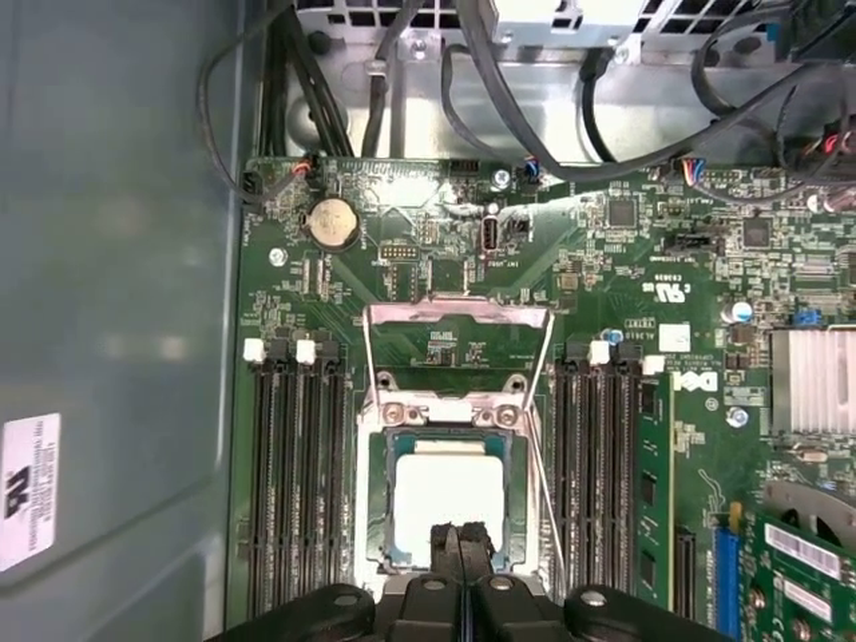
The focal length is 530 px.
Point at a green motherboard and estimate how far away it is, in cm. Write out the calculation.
Location: (598, 321)
Endpoints: (234, 390), (772, 405)
Apparent span = √((772 − 234)² + (405 − 390)²) = 538 px
True span ≈ 22.5 cm
Distance from the camera = focal length × true span / apparent span = 530 × 22.5 / 538 = 22.2 cm
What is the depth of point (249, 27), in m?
0.207
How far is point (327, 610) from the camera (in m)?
0.098
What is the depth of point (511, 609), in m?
0.098
